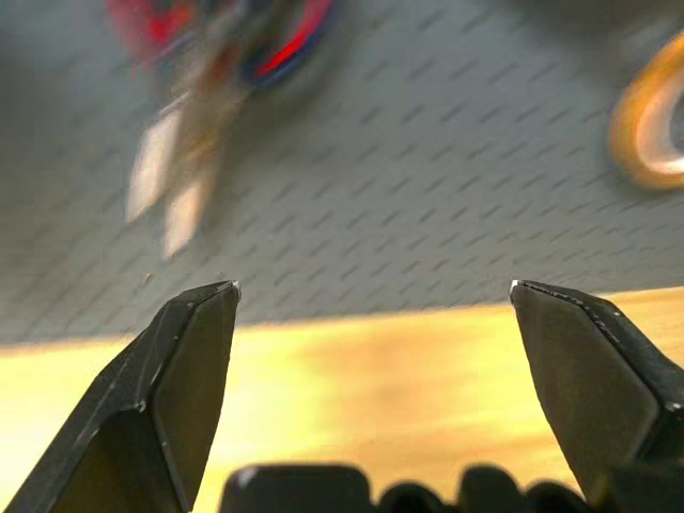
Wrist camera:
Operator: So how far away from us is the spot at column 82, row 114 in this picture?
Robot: approximately 19.6 cm
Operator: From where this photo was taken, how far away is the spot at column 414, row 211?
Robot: approximately 27.1 cm
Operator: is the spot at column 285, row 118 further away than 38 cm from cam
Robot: no
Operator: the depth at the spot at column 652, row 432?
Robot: approximately 6.2 cm
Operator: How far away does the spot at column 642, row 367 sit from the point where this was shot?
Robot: approximately 6.5 cm
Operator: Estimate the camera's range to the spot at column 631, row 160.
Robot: approximately 26.7 cm
